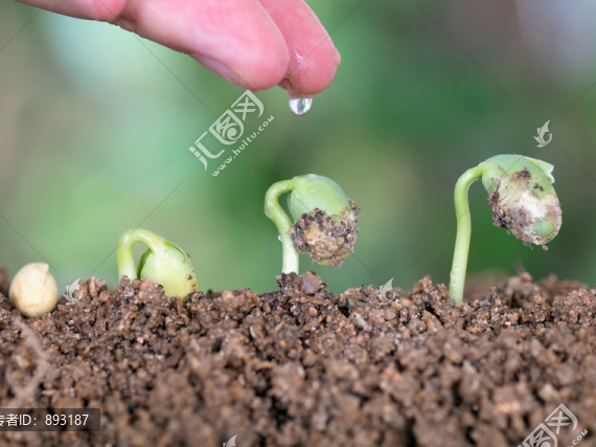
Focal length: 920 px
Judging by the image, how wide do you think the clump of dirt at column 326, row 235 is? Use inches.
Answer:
0.5 inches
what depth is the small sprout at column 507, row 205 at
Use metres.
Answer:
0.168 metres
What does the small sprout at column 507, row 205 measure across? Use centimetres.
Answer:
2.0 centimetres
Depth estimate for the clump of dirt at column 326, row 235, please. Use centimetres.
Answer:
17.0 centimetres
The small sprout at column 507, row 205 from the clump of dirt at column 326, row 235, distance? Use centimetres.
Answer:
3.3 centimetres
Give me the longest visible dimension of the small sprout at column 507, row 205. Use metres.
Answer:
0.030 metres
